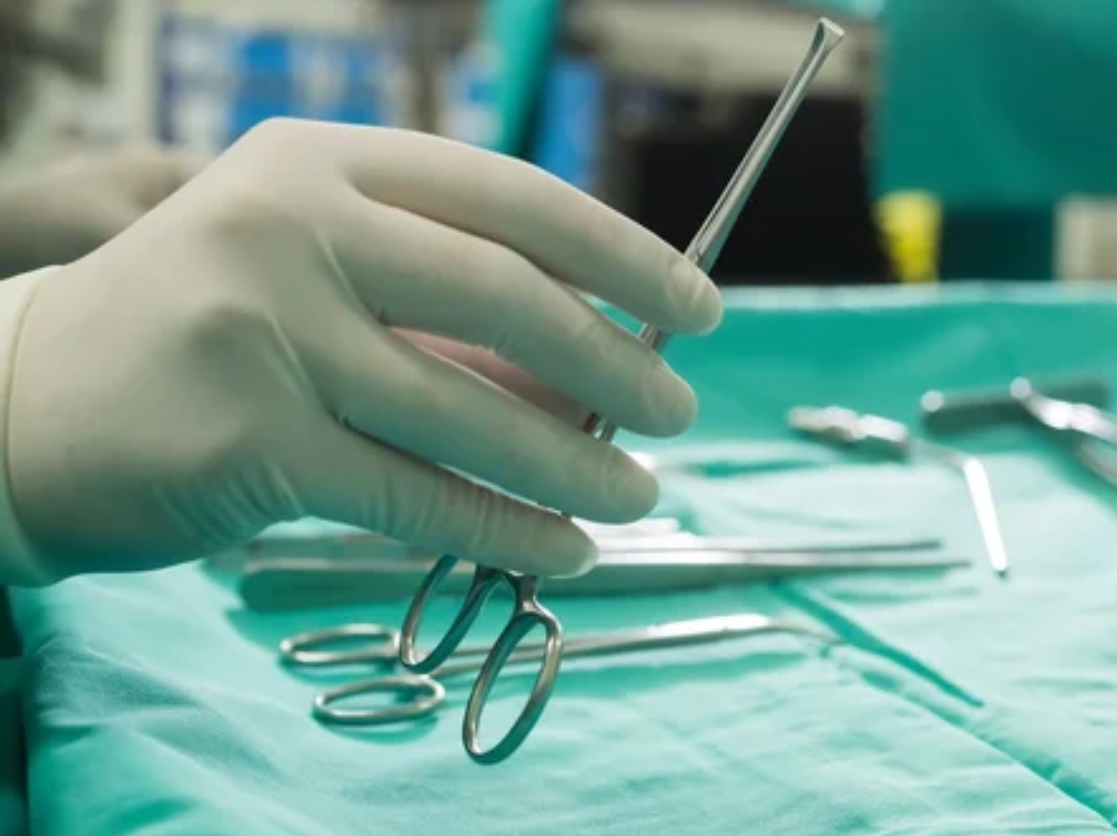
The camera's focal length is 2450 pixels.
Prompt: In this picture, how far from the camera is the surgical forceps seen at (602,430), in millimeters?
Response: 590 mm

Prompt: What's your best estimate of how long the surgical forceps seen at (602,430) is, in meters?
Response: 0.189 m

